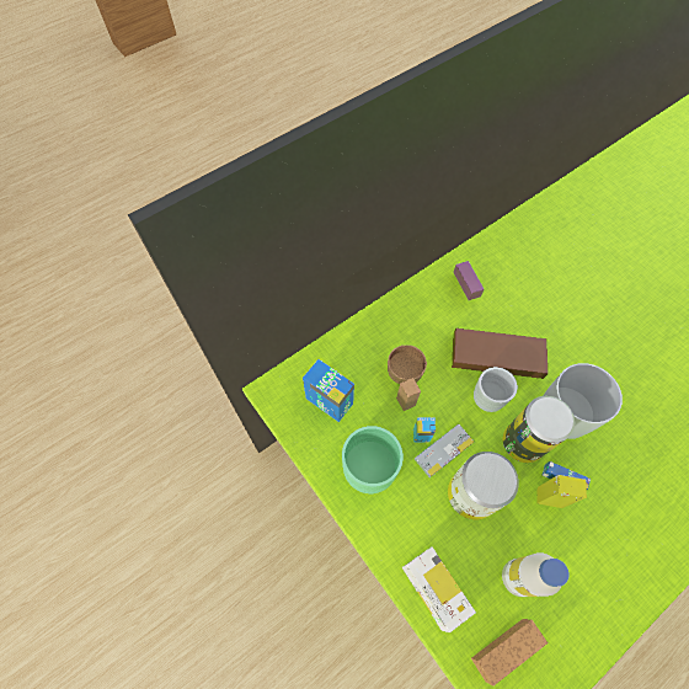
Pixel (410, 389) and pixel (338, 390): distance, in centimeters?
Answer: approx. 11.0 centimetres
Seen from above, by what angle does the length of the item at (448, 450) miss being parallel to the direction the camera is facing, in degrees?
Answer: approx. 52 deg
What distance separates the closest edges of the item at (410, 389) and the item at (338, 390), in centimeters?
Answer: approx. 7.1 centimetres
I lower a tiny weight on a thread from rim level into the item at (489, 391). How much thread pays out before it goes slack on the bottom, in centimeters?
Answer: approx. 4.8 centimetres
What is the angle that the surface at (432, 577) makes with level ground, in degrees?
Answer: approx. 0 deg
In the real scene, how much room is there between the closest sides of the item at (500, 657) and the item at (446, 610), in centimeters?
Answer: approx. 4.6 centimetres
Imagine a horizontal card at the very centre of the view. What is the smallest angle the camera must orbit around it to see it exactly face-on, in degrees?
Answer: approx. 26 deg
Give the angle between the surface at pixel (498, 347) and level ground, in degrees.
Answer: approx. 0 deg
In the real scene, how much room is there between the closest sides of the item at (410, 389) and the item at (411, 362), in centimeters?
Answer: approx. 1.2 centimetres
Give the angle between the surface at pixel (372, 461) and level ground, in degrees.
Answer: approx. 0 deg
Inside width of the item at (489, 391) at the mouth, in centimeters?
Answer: approx. 5.2 centimetres
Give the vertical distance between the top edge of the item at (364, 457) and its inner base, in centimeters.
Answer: approx. 6.1 centimetres
